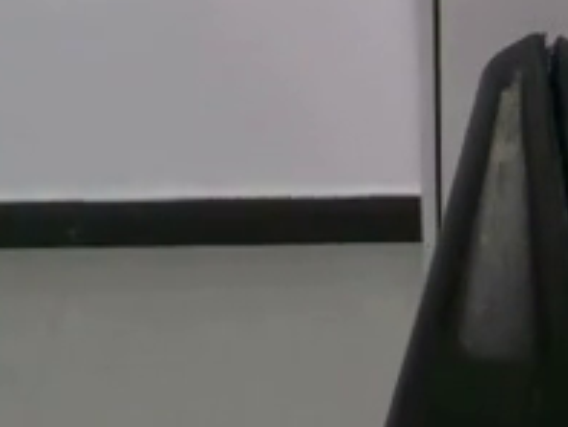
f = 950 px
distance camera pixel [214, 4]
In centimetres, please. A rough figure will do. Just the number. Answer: 80
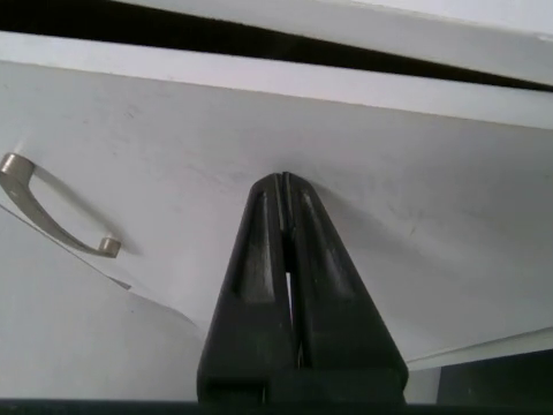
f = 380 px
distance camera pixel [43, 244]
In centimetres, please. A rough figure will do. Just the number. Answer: 90
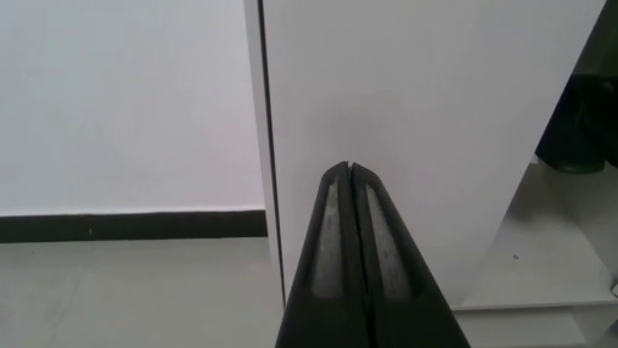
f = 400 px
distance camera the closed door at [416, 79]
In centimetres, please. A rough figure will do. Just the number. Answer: 29
